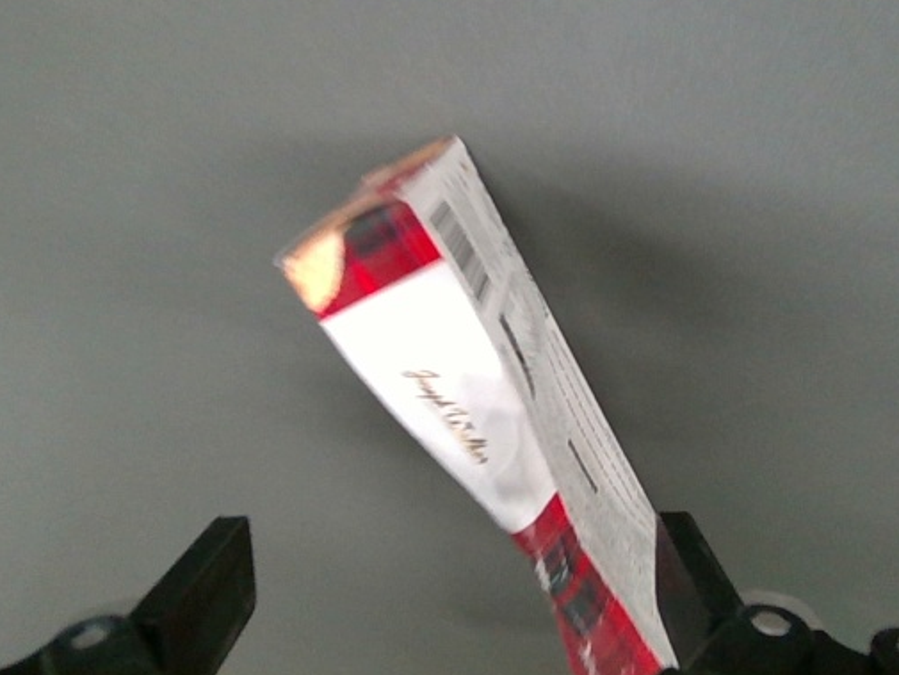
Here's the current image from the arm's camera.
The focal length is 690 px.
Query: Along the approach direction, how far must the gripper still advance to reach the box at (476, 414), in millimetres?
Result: 11 mm.
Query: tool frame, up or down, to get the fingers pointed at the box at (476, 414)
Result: Up.
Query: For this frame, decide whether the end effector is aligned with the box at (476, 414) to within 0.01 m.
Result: No.
